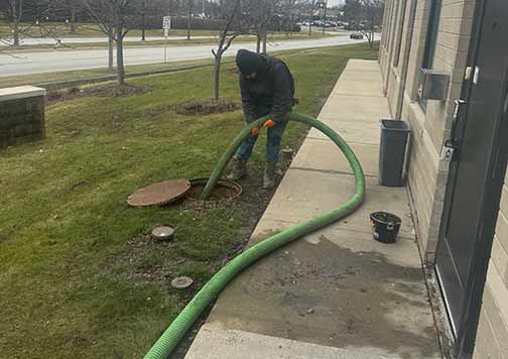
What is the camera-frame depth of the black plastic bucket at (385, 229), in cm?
495.7
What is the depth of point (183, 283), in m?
4.172
